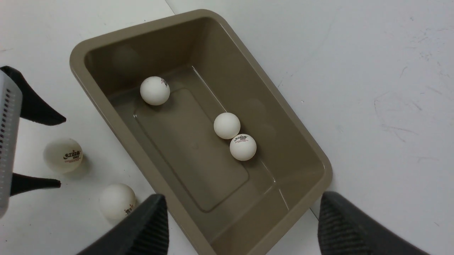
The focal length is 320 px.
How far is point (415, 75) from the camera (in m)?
0.336
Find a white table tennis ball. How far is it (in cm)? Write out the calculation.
Position in the image: (155, 89)
Edges: (140, 91), (169, 91)
Apparent size = 169 - 140 = 29 px
Physical size ~ 3.9 cm
Depth = focal length * physical size / apparent size = 320 * 3.9 / 29 = 43.0 cm
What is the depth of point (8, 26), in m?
0.417
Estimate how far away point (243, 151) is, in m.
0.464
